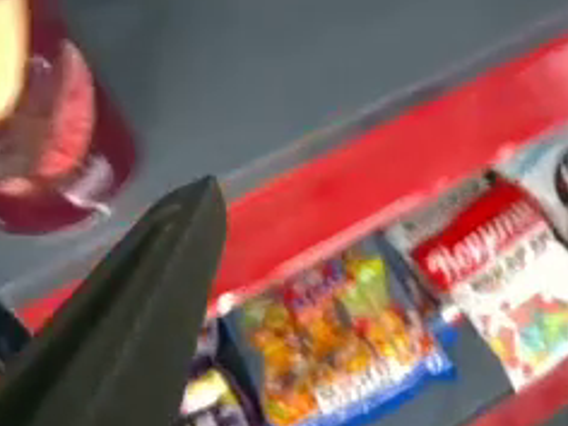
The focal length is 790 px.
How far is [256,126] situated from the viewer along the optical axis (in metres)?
0.343

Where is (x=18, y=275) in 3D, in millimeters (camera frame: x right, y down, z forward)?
(-96, 24, 328)

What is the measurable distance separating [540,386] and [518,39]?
0.425m

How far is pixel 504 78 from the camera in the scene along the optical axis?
333 mm

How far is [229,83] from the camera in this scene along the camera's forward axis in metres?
0.362

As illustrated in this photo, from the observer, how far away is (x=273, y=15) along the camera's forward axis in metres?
0.383

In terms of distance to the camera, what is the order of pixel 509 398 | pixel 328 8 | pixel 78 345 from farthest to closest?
pixel 509 398
pixel 328 8
pixel 78 345

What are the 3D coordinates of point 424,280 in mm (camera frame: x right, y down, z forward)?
(129, 62, 715)

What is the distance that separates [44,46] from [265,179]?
3.59 inches

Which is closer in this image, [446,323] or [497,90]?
[497,90]

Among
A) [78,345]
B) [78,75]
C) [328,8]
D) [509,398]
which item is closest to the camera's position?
[78,345]

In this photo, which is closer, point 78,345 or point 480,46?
point 78,345

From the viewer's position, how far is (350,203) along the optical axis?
336 millimetres

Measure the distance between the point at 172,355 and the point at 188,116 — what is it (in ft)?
0.822

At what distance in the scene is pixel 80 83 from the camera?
307 mm

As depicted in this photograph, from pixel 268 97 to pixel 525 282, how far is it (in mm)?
419

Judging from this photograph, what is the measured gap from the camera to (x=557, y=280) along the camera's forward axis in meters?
0.688

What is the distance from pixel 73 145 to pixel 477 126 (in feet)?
0.523

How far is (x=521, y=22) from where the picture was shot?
13.47 inches

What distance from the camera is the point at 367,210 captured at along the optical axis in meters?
0.339

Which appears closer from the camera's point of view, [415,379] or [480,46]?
[480,46]

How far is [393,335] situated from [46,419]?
616mm

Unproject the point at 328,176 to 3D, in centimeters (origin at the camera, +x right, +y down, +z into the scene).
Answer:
(1.9, -1.5, 32.9)
